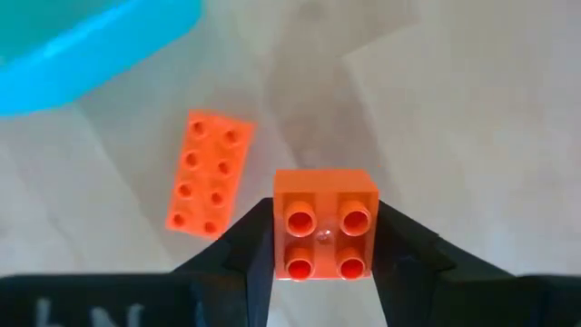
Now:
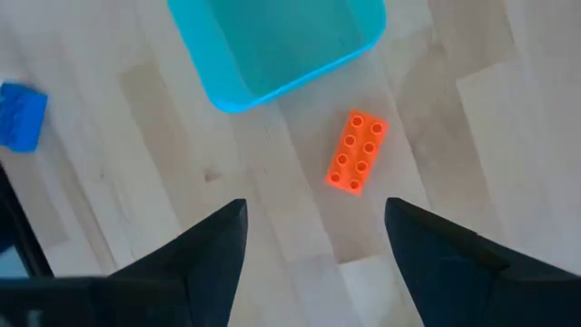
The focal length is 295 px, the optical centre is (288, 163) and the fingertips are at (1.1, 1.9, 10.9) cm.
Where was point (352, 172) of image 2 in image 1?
[204, 208]
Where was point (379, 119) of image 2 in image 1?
[235, 121]
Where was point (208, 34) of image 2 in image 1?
out of view
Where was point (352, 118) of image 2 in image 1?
[192, 124]
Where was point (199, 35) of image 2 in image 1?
out of view
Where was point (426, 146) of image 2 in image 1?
[316, 151]
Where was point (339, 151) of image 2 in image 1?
[179, 177]
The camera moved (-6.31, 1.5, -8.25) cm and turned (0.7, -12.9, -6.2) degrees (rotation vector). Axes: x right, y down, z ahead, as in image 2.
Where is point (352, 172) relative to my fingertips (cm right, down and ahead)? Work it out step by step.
Match in image 1: (204, 208)
Lens distortion: small
Without the rotation = (204, 208) rotated by (-0.7, 12.9, 6.2) degrees = (268, 204)
Parallax in x = 268 - 352 = -84 px
Pixels from centre = 268 - 288 = -20 px
Depth = (focal length * move right - pixels from centre * move ahead) / parallax = (295 * (-6.31) - (-20) * (-8.25)) / (-84) = (-1861.45 - 165) / (-84) = -2026.45 / (-84) = 24.1 cm
Right of the camera = (x - centre x) * depth / focal length = (352 - 288) * 24.1 / 295 = 5.2 cm
Down from the camera = (y - centre y) * depth / focal length = (172 - 163) * 24.1 / 295 = 0.7 cm
From the fingertips = (right, down, depth) - fingertips = (5.2, 0.7, 24.1) - (1.1, 1.9, 10.9) = (4.1, -1.2, 13.2) cm
Would closing now pinch that exact spot? no
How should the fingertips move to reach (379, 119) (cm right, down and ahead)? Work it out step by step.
Match in image 1: (235, 121)
Lens distortion: small
Without the rotation = (235, 121) rotated by (-0.7, 12.9, 6.2) degrees = (306, 123)
Parallax in x = 306 - 379 = -73 px
Pixels from centre = 306 - 288 = 18 px
Depth = (focal length * move right - pixels from centre * move ahead) / parallax = (295 * (-6.31) - 18 * (-8.25)) / (-73) = (-1861.45 - (-148.5)) / (-73) = -1712.95 / (-73) = 23.5 cm
Right of the camera = (x - centre x) * depth / focal length = (379 - 288) * 23.5 / 295 = 7.2 cm
Down from the camera = (y - centre y) * depth / focal length = (119 - 163) * 23.5 / 295 = -3.5 cm
From the fingertips = (right, down, depth) - fingertips = (7.2, -3.5, 23.5) - (1.1, 1.9, 10.9) = (6.1, -5.4, 12.6) cm
Would closing now pinch that exact spot? no
